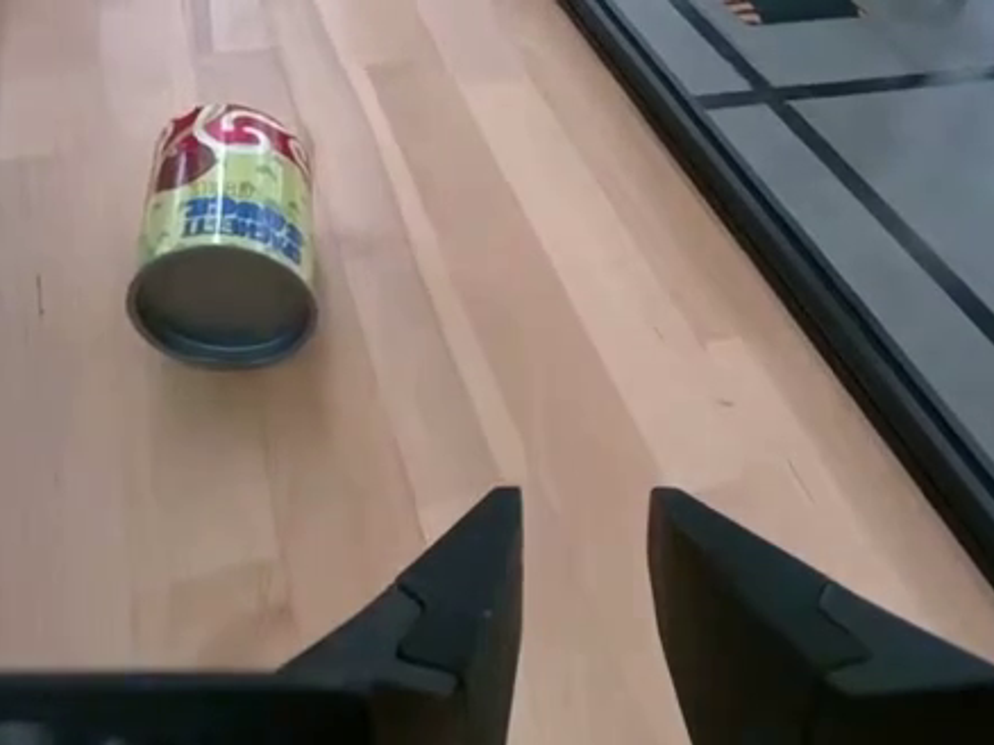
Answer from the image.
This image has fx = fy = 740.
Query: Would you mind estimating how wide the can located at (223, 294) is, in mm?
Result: Looks like 57mm.
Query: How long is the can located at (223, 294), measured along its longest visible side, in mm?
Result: Estimated 101mm.
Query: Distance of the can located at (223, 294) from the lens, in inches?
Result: Roughly 10.4in from the viewpoint.
